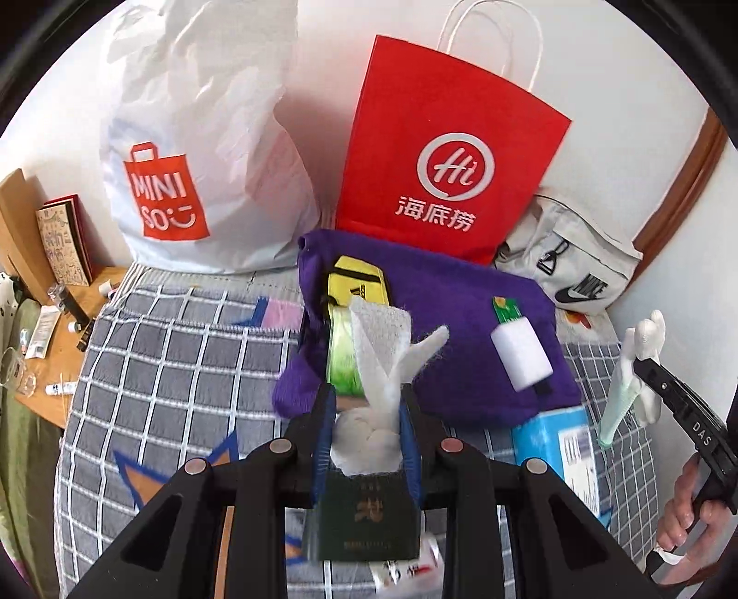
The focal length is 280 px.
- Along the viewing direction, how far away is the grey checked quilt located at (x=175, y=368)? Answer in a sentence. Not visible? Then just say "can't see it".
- Measured from the camera, the grey checked quilt located at (x=175, y=368) is 22.8cm away.
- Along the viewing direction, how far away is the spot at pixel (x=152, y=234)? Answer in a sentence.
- In camera coordinates, the spot at pixel (x=152, y=234) has a depth of 21.4cm.
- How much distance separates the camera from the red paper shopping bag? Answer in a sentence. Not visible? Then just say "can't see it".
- The photo places the red paper shopping bag at a depth of 24.8cm.
